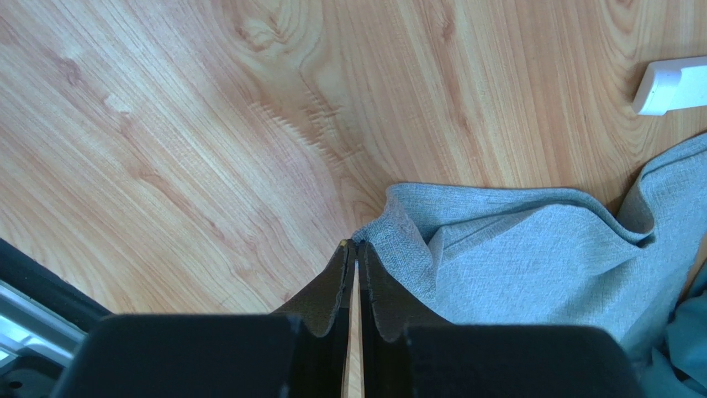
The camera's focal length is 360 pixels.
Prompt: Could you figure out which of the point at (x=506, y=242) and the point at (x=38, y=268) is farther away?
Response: The point at (x=506, y=242)

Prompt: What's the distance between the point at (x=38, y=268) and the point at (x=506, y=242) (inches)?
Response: 11.7 inches

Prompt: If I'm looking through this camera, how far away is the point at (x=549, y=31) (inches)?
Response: 8.4 inches

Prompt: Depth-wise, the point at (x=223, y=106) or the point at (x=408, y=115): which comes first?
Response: The point at (x=223, y=106)

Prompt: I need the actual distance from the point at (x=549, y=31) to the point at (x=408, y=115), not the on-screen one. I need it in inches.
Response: 3.9 inches

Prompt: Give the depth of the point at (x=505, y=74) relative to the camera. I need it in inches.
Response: 8.6 inches

